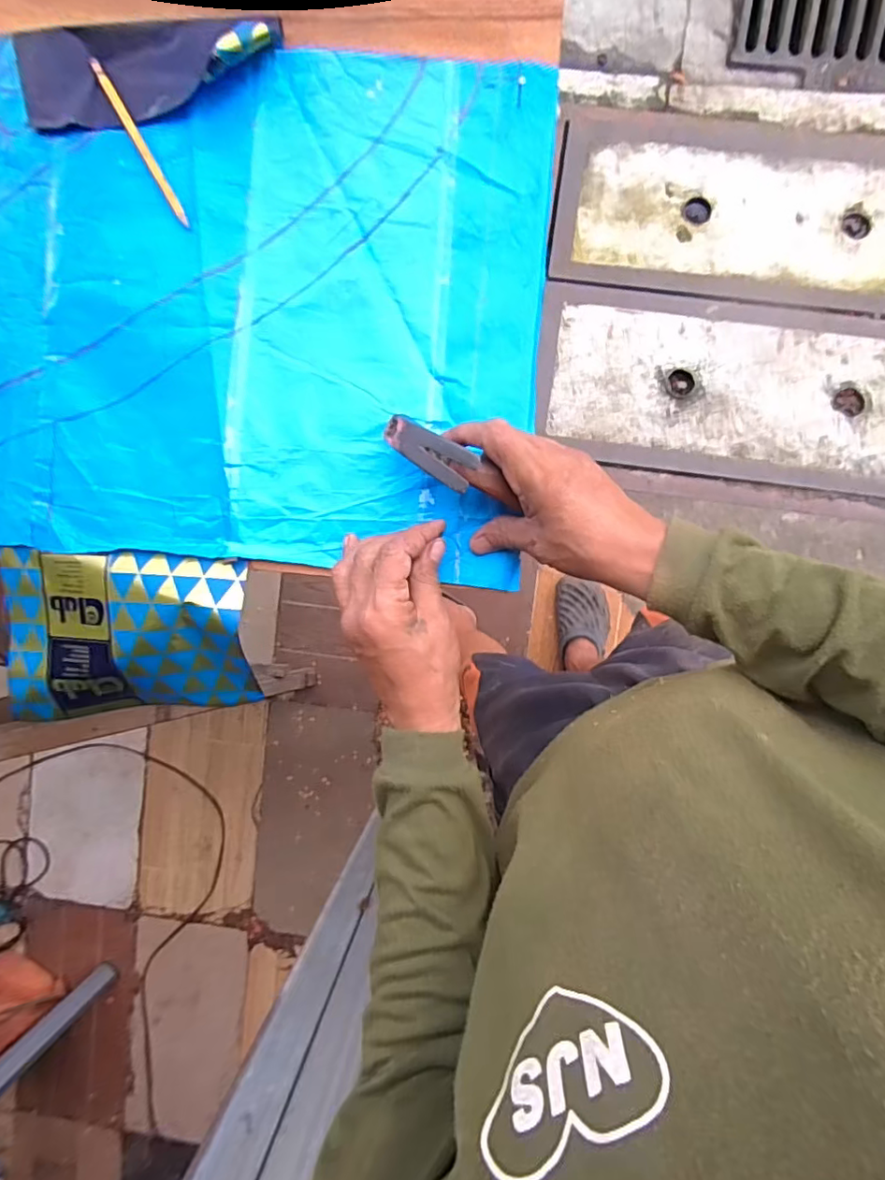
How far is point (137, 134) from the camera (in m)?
0.428
